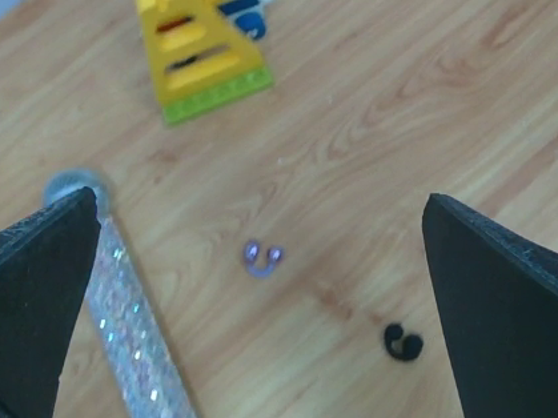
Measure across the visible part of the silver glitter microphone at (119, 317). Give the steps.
Real size ≈ 3.8 cm
Opposite edges: (97, 327), (149, 306)
Size in pixels = √((149 − 97)² + (327 − 306)²) = 56 px
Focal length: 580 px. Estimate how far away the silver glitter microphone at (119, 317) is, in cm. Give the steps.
Distance from the camera = focal length × real size ÷ size in pixels = 580 × 3.8 ÷ 56 = 39.4 cm
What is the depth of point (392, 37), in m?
0.484
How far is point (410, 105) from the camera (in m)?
0.459
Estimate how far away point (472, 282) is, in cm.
11.5
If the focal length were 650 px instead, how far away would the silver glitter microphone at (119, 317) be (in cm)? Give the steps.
Distance from the camera = focal length × real size ÷ size in pixels = 650 × 3.8 ÷ 56 = 44.1 cm
